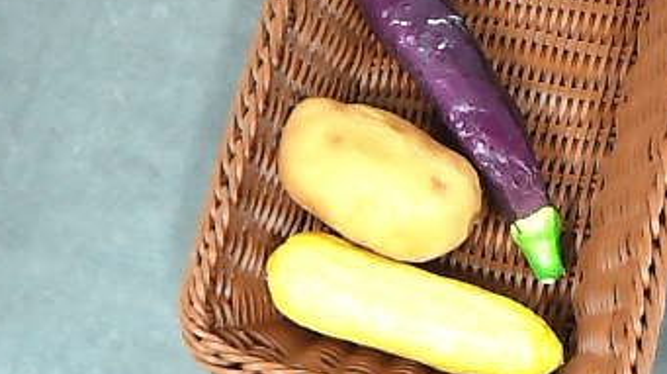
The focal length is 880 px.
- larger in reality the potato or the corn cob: the corn cob
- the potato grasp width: 2 in
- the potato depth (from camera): 14 in
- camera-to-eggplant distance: 15 in
